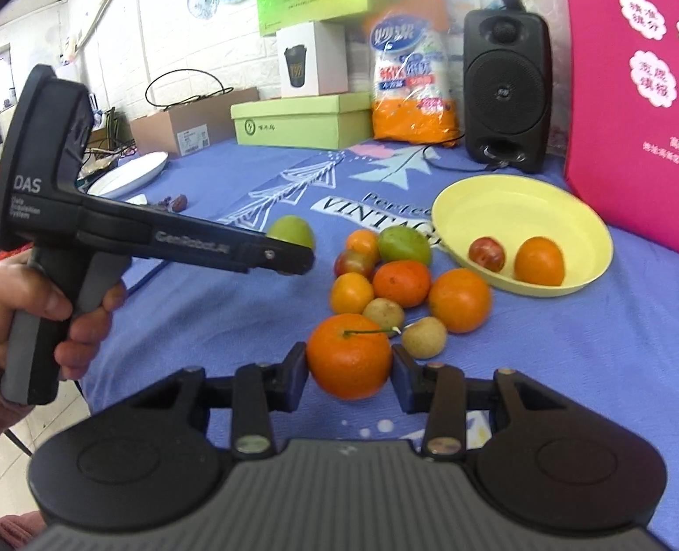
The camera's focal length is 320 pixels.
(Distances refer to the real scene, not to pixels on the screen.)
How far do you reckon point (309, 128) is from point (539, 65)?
380 mm.

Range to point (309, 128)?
518 mm.

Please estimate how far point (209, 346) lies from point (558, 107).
583 mm.

